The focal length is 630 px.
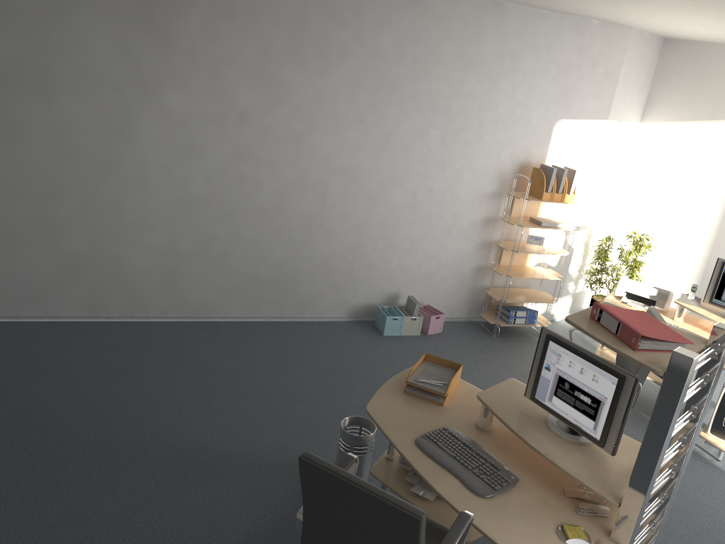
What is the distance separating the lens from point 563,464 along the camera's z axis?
2657 millimetres

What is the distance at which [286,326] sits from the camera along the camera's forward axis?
567 centimetres

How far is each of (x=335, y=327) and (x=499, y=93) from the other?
259 centimetres

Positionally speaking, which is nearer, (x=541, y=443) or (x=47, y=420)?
(x=541, y=443)

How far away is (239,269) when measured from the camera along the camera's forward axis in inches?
216

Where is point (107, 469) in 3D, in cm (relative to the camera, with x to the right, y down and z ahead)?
(-143, 111, 354)

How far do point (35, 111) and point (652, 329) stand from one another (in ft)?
14.2

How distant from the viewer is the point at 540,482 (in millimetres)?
2775

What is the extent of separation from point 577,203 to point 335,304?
2448 millimetres

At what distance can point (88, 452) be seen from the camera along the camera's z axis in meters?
3.65

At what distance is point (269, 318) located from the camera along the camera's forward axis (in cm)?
572

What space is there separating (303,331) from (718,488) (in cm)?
336

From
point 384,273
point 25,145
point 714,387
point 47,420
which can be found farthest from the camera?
point 384,273

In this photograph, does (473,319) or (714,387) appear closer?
(714,387)

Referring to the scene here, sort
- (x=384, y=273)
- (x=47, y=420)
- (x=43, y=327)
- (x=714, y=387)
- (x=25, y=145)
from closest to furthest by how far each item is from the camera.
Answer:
(x=714, y=387), (x=47, y=420), (x=25, y=145), (x=43, y=327), (x=384, y=273)

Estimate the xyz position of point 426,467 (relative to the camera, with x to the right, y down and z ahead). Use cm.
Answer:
(28, 86, 276)

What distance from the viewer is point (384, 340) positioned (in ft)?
18.7

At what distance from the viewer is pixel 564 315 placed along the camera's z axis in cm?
691

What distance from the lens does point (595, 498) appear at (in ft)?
8.88

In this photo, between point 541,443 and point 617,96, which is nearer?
point 541,443

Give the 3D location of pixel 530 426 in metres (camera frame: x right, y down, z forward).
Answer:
(0.78, 0.72, 2.91)

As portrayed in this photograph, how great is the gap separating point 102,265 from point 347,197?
212 cm

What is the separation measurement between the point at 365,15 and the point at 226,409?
3.24 meters
